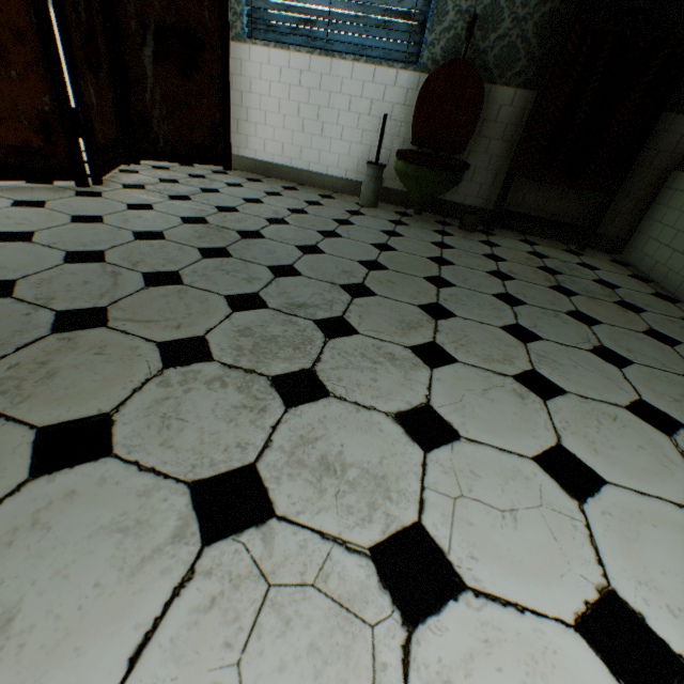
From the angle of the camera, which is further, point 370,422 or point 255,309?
point 255,309

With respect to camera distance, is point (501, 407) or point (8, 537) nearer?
point (8, 537)

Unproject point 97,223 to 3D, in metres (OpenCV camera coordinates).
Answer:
(-1.40, -0.68, 1.97)

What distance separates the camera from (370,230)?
277cm

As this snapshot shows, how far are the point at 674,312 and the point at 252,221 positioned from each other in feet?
9.64

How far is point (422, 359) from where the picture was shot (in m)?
1.33

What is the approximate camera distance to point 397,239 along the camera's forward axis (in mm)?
2662

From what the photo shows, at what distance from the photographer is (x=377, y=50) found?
3189mm

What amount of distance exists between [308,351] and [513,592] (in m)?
0.88

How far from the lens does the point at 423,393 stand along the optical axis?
1.16m

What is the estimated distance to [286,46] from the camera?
10.9ft

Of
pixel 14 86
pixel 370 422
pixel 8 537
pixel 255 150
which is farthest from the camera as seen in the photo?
pixel 255 150

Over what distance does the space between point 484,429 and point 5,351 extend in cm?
147

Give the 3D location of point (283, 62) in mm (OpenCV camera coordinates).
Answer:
(-577, -2769, 3389)

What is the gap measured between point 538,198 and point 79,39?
393 cm

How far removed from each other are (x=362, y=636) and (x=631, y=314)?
2.41 m

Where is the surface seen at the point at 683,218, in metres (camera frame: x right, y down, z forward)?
(2.73, -0.99, 2.73)

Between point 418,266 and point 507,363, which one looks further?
point 418,266

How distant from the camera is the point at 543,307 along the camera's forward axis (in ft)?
6.50

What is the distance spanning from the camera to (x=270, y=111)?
3637mm

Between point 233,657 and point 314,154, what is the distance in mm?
4084

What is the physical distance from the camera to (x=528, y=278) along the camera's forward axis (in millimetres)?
2383

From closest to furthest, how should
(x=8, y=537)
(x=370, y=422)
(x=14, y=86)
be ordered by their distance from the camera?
(x=8, y=537) < (x=370, y=422) < (x=14, y=86)
